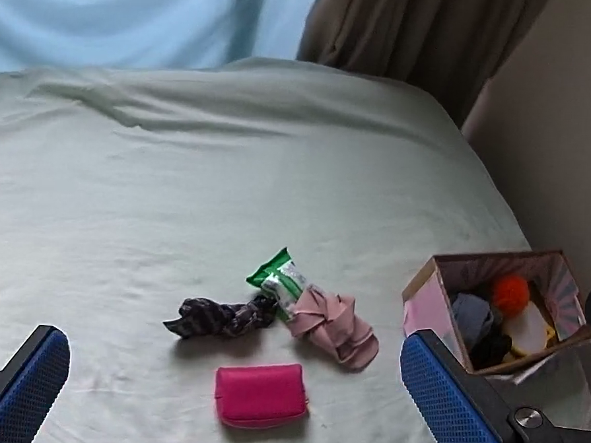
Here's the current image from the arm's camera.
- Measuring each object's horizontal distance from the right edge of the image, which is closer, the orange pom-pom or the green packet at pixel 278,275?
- The orange pom-pom.
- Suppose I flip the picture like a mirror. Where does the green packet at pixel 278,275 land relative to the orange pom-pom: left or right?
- Right.
